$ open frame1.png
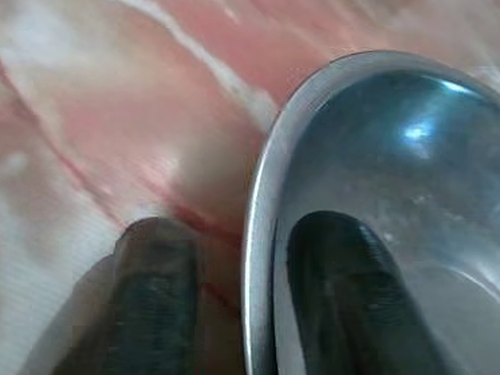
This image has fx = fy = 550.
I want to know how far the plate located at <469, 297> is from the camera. Approximately 17.5 centimeters.
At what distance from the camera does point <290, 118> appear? Approximately 12.4 centimeters.
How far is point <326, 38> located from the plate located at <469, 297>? Approximately 10.4 centimeters.
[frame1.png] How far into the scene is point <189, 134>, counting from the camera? Approximately 14.0 centimeters.
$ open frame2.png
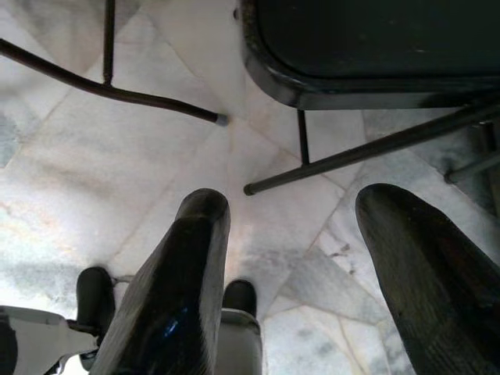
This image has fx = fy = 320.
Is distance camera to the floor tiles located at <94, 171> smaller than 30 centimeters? No.
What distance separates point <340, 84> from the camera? Approximately 25.8 centimeters.
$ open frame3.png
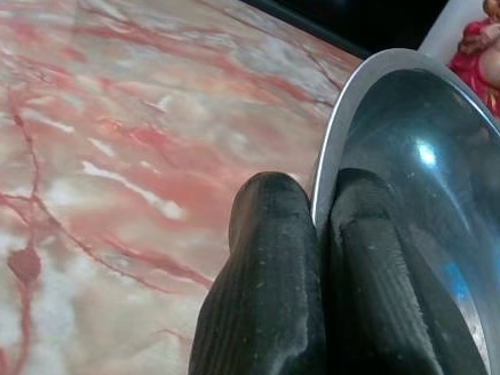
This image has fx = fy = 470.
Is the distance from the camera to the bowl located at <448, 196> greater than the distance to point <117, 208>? No.
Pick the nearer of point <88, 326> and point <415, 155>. Point <415, 155>.
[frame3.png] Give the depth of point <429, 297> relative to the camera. Approximately 6.2 centimeters.
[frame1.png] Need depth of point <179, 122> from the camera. Approximately 14.1 centimeters.
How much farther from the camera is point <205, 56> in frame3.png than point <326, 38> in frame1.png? 34.7 centimeters.
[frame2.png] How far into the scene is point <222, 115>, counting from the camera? Approximately 68.2 centimeters.
